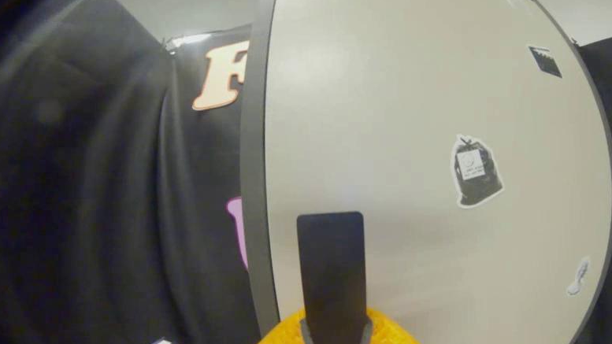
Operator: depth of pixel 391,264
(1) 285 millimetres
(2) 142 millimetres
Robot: (2)
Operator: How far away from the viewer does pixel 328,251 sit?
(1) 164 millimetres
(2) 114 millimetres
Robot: (2)
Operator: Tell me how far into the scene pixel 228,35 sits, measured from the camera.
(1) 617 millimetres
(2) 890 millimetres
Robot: (2)
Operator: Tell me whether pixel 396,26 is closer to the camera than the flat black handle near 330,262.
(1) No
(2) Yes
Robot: (1)
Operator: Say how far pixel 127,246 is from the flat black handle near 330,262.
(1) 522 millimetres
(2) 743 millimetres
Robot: (2)
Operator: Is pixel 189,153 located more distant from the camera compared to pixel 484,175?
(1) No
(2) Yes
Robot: (2)
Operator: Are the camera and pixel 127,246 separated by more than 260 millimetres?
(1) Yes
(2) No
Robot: (1)
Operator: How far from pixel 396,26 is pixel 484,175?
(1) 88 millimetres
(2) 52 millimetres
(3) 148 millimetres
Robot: (3)
